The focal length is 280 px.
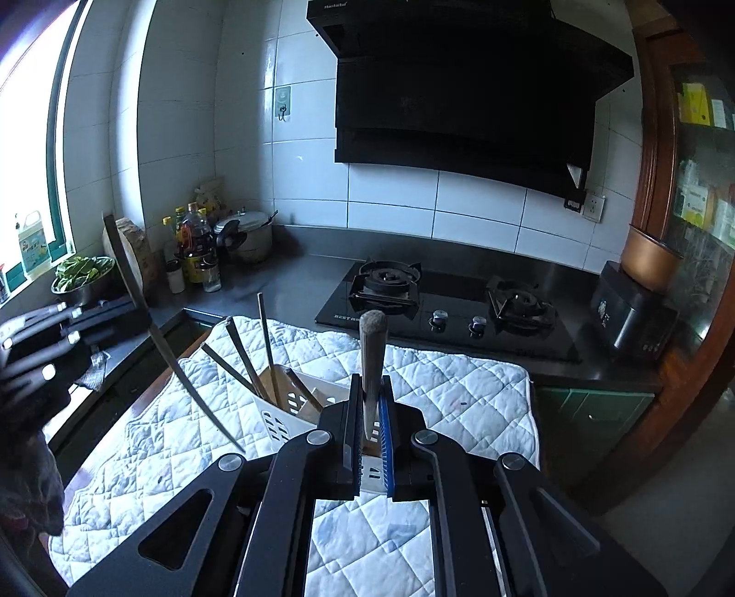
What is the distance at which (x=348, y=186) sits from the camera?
3.219 ft

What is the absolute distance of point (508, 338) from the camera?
0.690 m

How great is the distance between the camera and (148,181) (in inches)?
28.07

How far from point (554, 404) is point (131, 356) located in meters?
1.138

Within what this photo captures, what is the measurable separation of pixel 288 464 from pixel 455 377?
51.8cm

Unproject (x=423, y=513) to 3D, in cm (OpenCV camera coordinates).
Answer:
(7.7, 27.0, 30.6)

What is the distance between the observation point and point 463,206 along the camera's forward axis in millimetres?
919

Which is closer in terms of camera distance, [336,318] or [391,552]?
[391,552]

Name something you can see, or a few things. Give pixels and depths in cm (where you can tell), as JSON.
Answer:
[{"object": "black range hood", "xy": [460, 92], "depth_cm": 63.9}, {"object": "white slotted utensil holder", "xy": [276, 413], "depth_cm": 30.3}, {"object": "chopstick", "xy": [184, 377]}, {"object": "black two-burner gas stove", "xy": [450, 299], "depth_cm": 85.5}, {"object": "pot", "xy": [246, 234], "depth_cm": 92.9}, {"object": "black appliance", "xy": [630, 312]}]

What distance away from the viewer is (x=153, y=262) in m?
0.711

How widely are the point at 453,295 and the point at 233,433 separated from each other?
73.8cm

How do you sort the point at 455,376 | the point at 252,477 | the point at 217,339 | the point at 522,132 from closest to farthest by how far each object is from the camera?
the point at 252,477
the point at 455,376
the point at 217,339
the point at 522,132

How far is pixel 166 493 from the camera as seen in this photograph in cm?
27.9

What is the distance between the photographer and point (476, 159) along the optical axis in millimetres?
768

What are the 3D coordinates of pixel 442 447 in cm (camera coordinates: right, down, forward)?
(2.2, 3.9, 7.3)

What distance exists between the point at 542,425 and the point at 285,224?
1168 millimetres

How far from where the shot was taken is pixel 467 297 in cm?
87.1

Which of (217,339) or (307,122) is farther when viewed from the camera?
(307,122)
